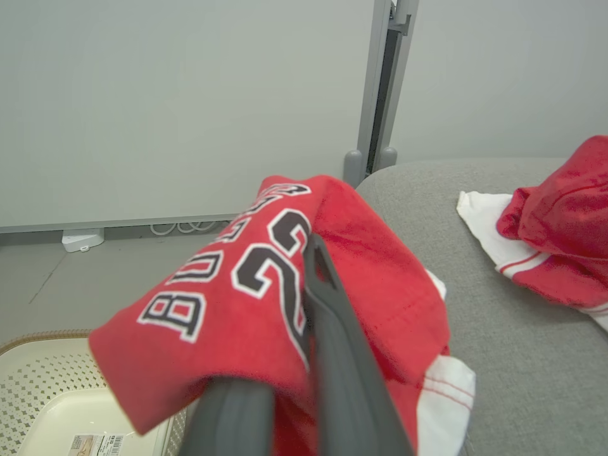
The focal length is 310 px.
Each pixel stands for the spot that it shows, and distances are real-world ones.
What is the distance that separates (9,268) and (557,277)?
1.055 m

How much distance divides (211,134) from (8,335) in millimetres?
584

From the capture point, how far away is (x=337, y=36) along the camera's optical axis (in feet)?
1.795

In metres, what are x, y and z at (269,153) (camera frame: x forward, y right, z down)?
(0.683, -0.078, -0.165)

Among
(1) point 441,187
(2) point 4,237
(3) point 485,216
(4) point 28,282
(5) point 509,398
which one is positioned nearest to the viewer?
(5) point 509,398

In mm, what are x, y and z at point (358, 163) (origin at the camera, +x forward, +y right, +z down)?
(717, 123, -149)

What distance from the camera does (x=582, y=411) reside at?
0.593ft

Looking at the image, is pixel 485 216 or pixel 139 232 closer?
pixel 485 216

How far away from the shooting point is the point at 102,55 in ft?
1.719

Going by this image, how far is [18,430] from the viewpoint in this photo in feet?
1.424

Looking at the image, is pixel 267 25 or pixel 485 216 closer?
pixel 485 216

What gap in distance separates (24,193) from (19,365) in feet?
1.443

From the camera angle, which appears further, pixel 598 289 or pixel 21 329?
pixel 21 329

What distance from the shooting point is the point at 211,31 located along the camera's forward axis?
0.521 meters

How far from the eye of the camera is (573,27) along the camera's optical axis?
1.855 ft

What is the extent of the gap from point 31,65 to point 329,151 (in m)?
0.585

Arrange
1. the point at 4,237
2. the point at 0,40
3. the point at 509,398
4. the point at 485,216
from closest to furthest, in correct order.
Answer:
the point at 509,398
the point at 485,216
the point at 0,40
the point at 4,237

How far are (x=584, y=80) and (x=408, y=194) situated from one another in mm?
604

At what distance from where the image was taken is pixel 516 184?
1.212 ft

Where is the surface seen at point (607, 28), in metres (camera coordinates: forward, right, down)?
(0.566, 0.592, -0.390)

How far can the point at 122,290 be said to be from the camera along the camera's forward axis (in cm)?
68.9

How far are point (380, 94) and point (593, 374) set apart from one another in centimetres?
57.1

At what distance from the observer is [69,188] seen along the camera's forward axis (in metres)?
0.684
